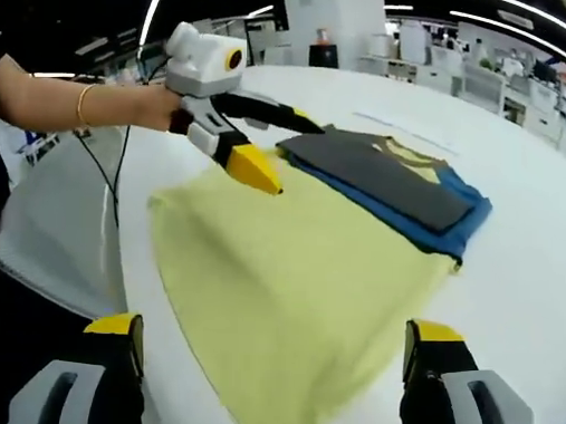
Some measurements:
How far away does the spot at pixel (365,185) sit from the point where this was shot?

about 30.5 centimetres

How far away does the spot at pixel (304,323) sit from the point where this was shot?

about 18.2 centimetres

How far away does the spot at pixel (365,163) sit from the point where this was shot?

about 34.7 centimetres

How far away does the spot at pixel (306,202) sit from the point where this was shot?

about 30.0 centimetres

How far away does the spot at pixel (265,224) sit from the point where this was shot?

about 27.7 centimetres

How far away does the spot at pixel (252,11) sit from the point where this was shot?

about 415.2 centimetres

